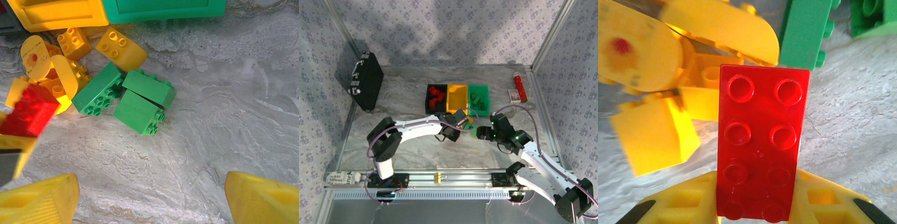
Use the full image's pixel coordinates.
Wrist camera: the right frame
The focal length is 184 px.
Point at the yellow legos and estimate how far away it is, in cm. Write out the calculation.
Location: (654, 140)
Endpoints: (642, 101), (670, 166)
Size in the image = √((670 − 642)² + (166 − 101)²) = 71 px
Actual size ≈ 4.0 cm
Depth = focal length × actual size / size in the image = 184 × 4.0 / 71 = 10.4 cm
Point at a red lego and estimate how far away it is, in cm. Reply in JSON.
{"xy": [761, 140], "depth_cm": 6.7}
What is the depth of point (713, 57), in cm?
11.8
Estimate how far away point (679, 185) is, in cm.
7.4
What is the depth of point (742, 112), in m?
0.065
